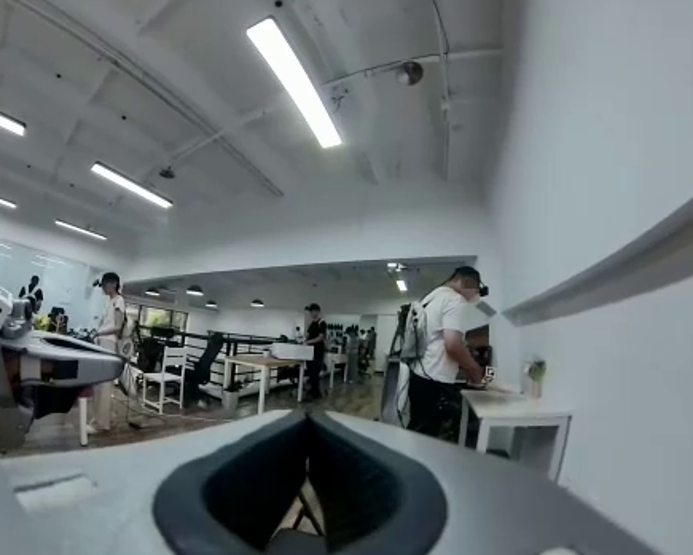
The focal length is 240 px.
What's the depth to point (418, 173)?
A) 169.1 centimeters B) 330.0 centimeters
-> B)
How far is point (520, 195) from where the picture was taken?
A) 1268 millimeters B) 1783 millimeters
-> B)
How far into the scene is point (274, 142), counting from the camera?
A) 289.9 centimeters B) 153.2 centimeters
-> A)
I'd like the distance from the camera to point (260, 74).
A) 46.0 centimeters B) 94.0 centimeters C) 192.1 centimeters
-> C)
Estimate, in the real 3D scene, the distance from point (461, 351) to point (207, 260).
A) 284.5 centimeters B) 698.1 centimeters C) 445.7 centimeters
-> C)
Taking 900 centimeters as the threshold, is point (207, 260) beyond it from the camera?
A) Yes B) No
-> B)
